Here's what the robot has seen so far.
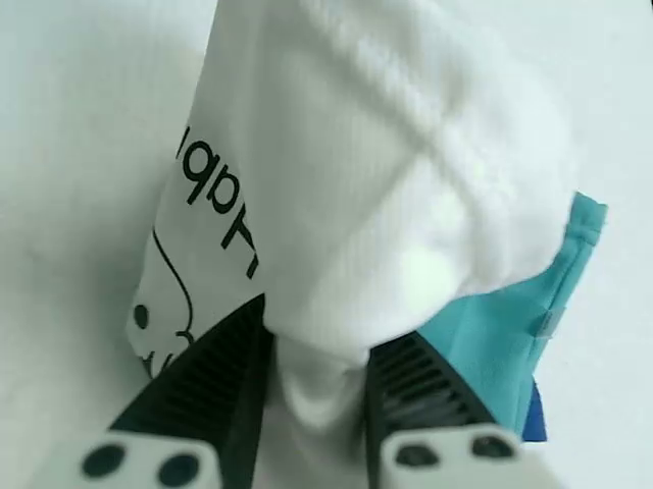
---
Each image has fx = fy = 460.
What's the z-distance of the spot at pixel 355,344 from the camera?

About 9.7 cm.

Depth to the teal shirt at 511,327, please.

About 19.8 cm.

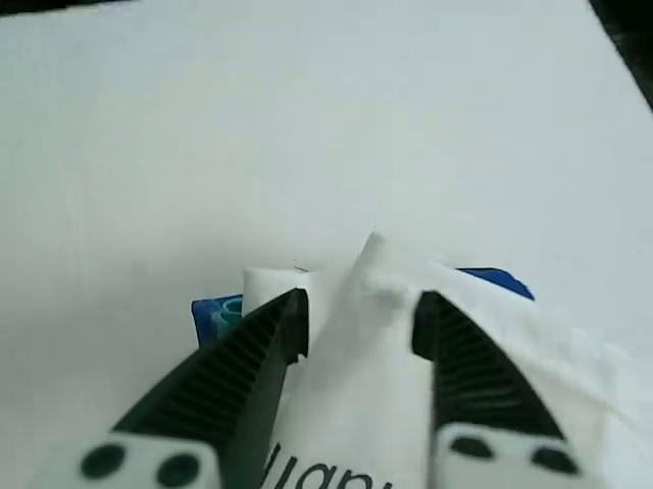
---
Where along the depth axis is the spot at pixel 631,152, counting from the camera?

About 32.0 cm.

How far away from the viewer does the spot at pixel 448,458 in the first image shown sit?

About 7.4 cm.

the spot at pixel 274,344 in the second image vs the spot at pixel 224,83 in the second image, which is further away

The spot at pixel 224,83 in the second image.

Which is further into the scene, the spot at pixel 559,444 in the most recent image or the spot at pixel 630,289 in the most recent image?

The spot at pixel 630,289 in the most recent image.

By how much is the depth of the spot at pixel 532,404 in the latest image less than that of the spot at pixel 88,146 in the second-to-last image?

14.1 cm.

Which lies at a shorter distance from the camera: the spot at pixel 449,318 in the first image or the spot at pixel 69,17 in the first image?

The spot at pixel 449,318 in the first image.

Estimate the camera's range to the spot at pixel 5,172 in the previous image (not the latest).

About 21.5 cm.

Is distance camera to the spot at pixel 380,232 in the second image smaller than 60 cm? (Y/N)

Y.

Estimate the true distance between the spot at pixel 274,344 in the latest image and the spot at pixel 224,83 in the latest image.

About 22.1 cm.

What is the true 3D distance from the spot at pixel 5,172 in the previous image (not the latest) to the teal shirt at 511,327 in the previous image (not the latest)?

About 24.1 cm.

